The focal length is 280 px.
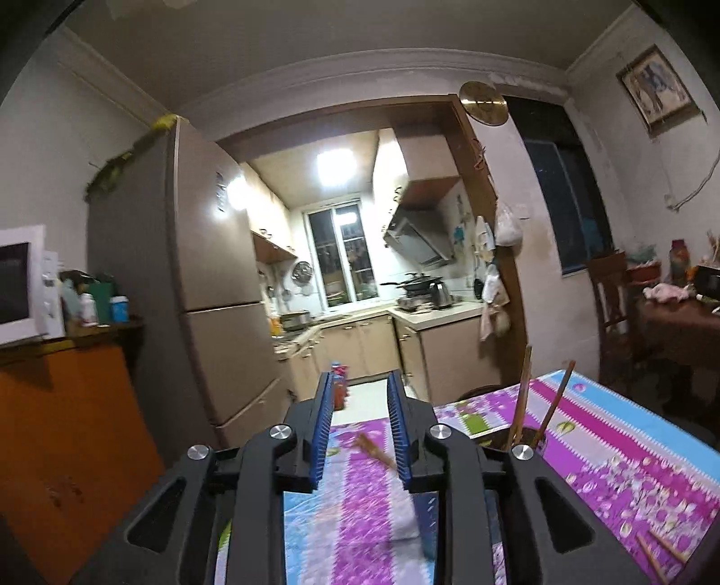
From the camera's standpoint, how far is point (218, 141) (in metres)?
1.314

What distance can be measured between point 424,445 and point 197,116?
2105 millimetres

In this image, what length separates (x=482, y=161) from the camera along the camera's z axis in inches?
52.04

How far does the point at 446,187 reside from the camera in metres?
1.852

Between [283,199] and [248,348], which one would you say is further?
[283,199]

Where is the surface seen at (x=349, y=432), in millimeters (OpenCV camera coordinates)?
(-22, 304, 625)

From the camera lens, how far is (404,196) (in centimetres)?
193.2

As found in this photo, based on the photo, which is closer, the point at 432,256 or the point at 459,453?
the point at 459,453

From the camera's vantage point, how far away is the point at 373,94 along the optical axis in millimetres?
1306

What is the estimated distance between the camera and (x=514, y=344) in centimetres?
146.5

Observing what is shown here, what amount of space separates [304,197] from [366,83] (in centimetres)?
208.2

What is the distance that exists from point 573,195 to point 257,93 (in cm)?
227.5

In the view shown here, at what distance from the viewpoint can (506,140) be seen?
4.333 feet

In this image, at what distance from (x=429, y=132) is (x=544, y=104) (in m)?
1.143

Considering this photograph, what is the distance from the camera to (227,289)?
0.939 meters

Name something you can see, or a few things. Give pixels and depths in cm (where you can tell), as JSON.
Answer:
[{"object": "flowered tablecloth", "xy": [608, 450]}, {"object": "blurred brown chopstick", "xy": [374, 450]}, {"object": "tall fridge", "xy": [212, 293], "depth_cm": 82.7}, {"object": "metal utensil holder", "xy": [534, 434], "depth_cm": 23.8}, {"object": "orange cabinet", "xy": [68, 428]}]

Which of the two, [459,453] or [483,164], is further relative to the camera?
[483,164]

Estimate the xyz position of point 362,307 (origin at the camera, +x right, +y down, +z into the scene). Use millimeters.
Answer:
(37, 6, 3511)
